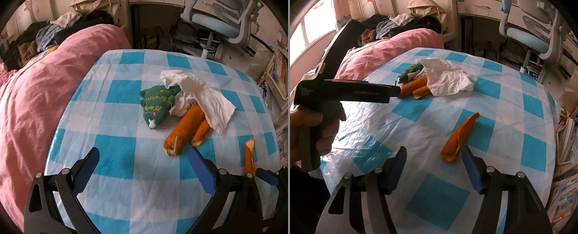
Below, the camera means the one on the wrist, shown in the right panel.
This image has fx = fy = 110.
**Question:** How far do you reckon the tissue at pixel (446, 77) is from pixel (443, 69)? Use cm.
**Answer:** Just about 3.1 cm.

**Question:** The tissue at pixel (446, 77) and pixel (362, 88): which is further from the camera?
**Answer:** The tissue at pixel (446, 77) sits farther back.

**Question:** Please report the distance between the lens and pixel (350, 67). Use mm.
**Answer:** The camera is 280 mm from pixel (350, 67).

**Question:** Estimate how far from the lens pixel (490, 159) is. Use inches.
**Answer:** It's roughly 4.8 in from the lens.

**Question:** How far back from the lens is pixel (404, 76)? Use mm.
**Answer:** Close to 214 mm.

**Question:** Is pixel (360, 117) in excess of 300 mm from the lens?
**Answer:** No

